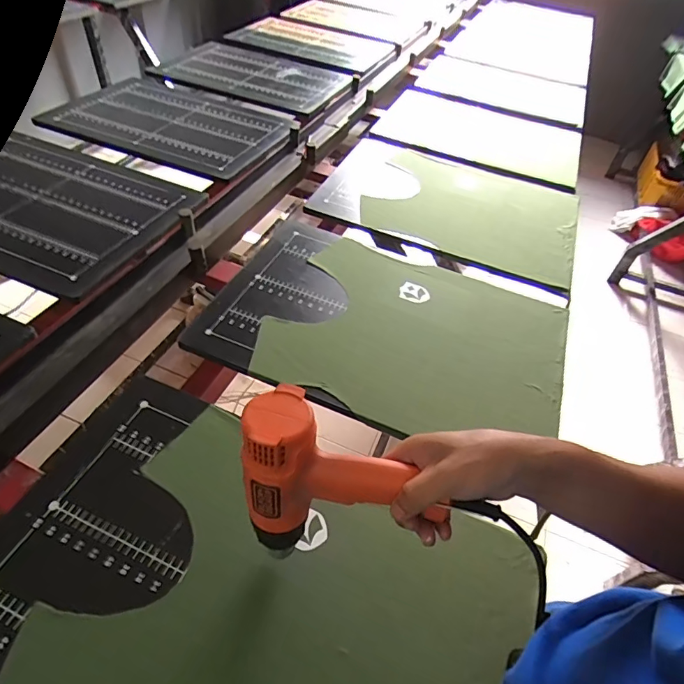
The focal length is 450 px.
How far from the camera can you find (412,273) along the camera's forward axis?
901 millimetres

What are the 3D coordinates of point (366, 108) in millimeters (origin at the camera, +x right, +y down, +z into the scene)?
(80, -780, 1505)

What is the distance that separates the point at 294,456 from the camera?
0.372 m

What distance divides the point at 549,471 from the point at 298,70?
1.854m

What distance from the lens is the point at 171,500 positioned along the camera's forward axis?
0.555 m

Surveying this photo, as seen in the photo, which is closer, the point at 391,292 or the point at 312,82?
the point at 391,292

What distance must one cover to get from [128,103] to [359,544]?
1.424m

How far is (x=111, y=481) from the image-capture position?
21.94 inches

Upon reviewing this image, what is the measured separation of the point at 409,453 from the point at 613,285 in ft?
8.610

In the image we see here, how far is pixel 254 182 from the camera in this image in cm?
113.0

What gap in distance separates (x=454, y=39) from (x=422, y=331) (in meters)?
2.124

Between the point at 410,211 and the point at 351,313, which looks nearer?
the point at 351,313

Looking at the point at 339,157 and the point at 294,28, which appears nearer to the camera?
the point at 339,157

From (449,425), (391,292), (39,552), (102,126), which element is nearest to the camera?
(39,552)

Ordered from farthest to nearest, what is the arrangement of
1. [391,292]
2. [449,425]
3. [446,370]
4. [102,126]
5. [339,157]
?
[339,157], [102,126], [391,292], [446,370], [449,425]

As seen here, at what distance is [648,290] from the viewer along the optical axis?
96.22 inches

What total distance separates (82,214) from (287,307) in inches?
19.68

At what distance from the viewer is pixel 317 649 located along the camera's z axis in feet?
1.512

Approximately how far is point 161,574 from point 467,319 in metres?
0.620

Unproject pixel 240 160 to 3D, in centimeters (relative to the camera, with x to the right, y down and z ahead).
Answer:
(-26.3, -46.9, 116.6)

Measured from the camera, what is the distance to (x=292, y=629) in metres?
0.470

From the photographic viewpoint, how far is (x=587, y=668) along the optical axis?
31.6 cm

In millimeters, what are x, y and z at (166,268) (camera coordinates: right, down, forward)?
(-316, -133, 811)
